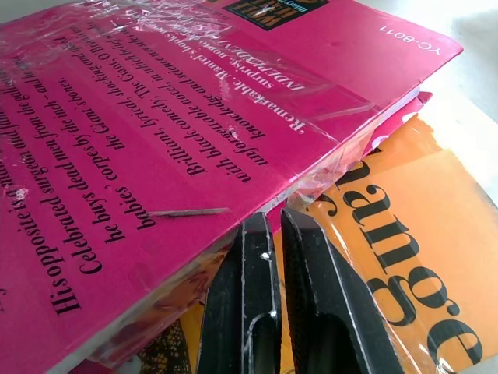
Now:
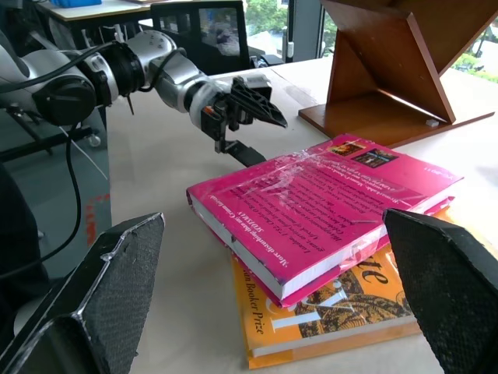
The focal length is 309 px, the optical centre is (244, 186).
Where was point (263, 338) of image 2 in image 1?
out of view
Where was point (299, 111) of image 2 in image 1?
out of view
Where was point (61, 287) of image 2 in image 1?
on the gripper
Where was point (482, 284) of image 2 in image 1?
on the gripper
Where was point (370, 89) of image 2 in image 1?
out of view
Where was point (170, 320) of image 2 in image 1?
out of view
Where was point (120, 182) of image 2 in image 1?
out of view
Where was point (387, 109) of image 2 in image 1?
out of view
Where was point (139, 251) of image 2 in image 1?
on the gripper
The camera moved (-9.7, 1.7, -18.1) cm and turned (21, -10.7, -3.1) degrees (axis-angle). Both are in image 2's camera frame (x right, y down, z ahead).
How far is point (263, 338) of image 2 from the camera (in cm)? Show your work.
Match in image 1: out of view, so can't triangulate
Depth ~ 21.4 cm
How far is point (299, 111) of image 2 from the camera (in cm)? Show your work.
Match in image 1: out of view, so can't triangulate
Depth ~ 51.7 cm
